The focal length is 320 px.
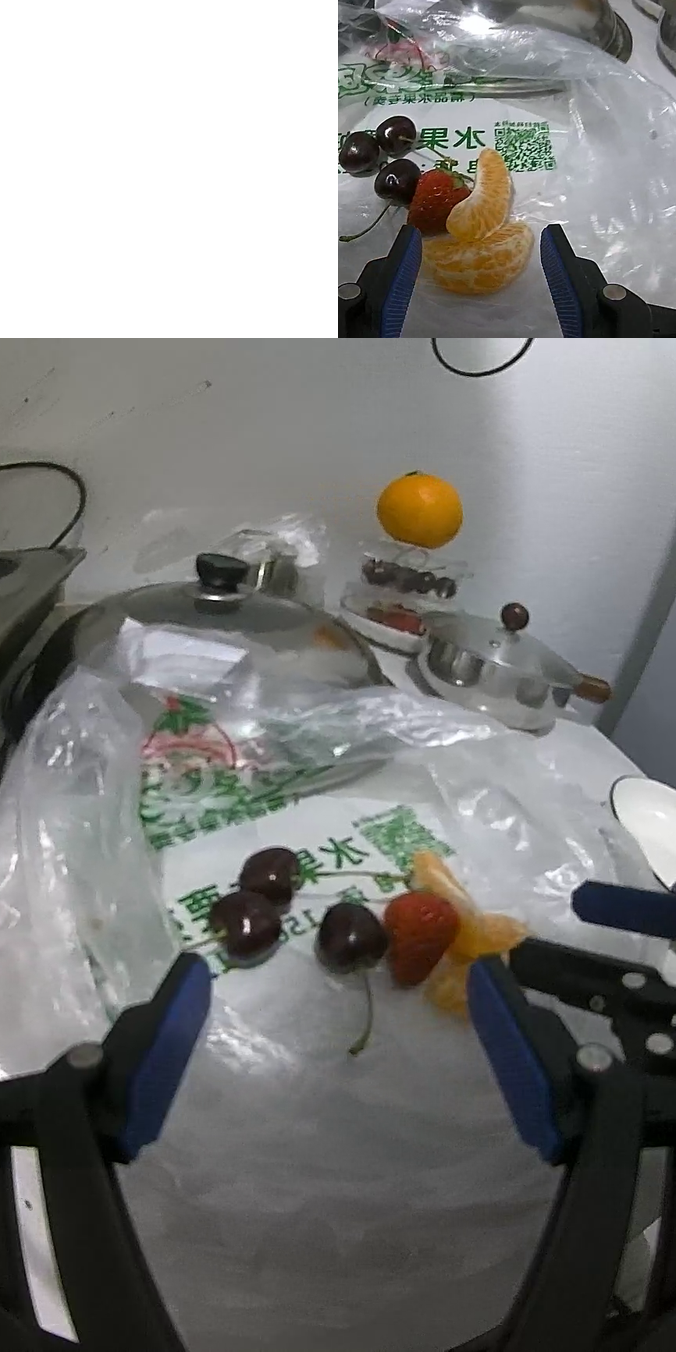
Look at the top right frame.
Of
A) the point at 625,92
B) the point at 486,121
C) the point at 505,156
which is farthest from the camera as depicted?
the point at 486,121

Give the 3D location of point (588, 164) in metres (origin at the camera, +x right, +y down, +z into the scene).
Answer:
(0.054, -0.002, 0.202)

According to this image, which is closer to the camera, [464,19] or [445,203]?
[445,203]

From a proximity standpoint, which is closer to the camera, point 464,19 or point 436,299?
point 436,299

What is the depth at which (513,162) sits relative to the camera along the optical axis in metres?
0.214

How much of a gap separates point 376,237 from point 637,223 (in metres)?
0.143

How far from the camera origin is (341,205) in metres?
0.182

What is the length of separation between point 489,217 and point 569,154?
0.272 ft

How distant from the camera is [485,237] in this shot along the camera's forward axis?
0.515 feet

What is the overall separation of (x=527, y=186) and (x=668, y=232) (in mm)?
94

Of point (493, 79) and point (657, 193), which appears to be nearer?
point (657, 193)

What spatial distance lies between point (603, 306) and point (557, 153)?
152 mm

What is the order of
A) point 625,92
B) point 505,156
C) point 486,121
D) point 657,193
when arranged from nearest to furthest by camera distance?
point 657,193, point 625,92, point 505,156, point 486,121

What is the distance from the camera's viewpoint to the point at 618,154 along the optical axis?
181 mm

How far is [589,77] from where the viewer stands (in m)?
0.190

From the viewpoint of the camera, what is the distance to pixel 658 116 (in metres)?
0.173

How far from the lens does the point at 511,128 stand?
234 millimetres

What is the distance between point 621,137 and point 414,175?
0.127 metres

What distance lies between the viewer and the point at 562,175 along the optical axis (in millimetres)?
207

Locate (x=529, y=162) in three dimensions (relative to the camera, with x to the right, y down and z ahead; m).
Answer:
(0.015, -0.004, 0.214)

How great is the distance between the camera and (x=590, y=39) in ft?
0.976

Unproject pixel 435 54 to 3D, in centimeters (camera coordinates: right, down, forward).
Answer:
(-5.6, -9.1, 23.4)

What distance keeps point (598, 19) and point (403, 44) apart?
20.7cm
